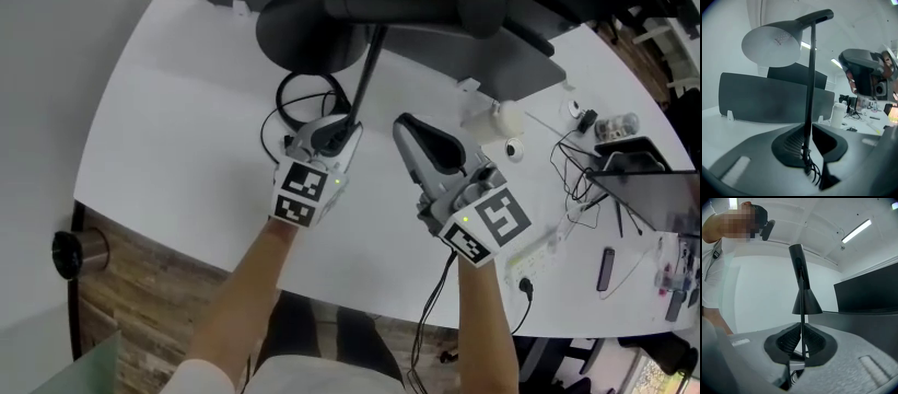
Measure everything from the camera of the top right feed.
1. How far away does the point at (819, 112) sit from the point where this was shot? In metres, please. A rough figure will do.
I'd estimate 0.41 metres.
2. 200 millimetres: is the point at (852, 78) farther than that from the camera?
Nope
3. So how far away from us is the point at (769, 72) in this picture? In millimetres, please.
I'd say 405 millimetres.
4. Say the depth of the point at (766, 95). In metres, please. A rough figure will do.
It's about 0.29 metres away.
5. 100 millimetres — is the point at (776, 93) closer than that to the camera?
Nope
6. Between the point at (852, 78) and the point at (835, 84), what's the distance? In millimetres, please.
Roughly 5112 millimetres in a straight line.
